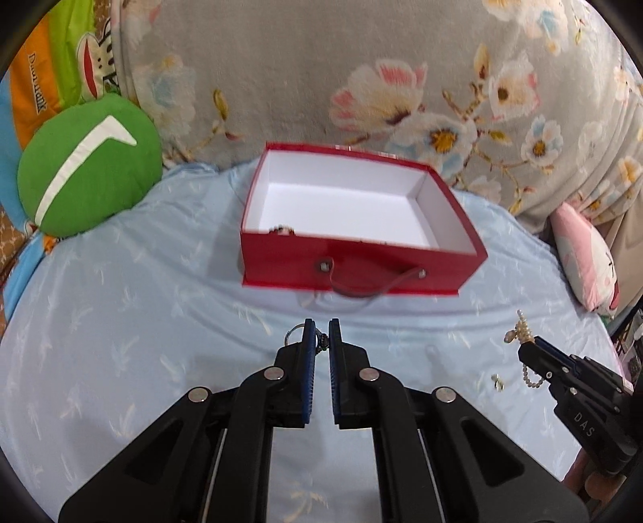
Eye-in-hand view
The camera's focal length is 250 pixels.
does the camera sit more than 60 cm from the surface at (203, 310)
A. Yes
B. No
B.
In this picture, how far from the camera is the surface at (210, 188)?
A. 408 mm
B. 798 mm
A.
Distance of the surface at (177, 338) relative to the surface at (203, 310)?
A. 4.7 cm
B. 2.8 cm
A.
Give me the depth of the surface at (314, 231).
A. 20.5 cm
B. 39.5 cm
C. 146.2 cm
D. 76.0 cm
B.
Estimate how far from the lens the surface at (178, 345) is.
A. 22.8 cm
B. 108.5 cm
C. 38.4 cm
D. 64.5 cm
A.
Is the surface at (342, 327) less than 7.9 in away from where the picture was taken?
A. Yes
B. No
B.
